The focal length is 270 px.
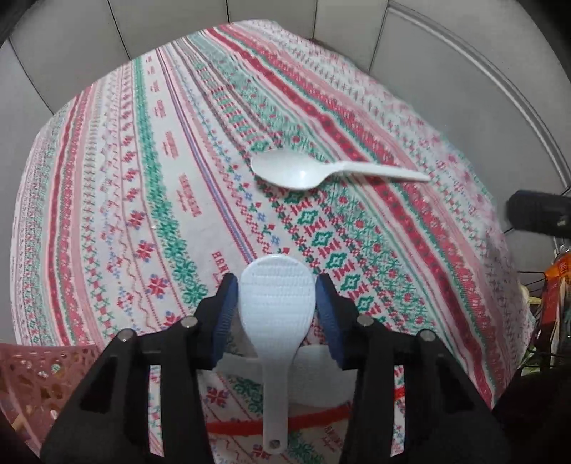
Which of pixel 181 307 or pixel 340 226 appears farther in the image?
pixel 340 226

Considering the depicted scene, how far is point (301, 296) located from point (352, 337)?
1.93 inches

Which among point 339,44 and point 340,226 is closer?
point 340,226

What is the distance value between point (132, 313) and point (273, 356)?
0.351 ft

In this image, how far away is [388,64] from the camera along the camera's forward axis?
52.4 centimetres

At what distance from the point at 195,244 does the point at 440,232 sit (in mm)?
200

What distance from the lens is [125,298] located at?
129mm

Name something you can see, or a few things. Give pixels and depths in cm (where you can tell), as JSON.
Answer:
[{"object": "white plastic spoon", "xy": [303, 173], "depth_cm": 16.1}, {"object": "white rice paddle", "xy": [277, 314], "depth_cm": 10.5}, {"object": "pink perforated basket", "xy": [32, 378]}, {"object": "patterned tablecloth", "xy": [143, 178], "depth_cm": 17.0}, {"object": "red spoon", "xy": [311, 418]}]

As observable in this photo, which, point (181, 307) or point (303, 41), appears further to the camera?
point (303, 41)

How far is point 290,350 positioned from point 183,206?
12.5 cm

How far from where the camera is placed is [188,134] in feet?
0.626

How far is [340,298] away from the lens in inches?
3.31

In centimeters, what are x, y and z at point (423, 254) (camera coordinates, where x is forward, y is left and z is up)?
(14.7, -11.9, -2.5)

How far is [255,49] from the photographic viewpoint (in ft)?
0.865

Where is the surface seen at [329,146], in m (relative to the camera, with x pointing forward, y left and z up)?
(0.182, -0.048, 0.069)

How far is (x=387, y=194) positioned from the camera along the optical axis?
0.165 m

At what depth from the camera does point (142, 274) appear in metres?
0.137

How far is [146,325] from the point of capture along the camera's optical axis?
12.3 centimetres
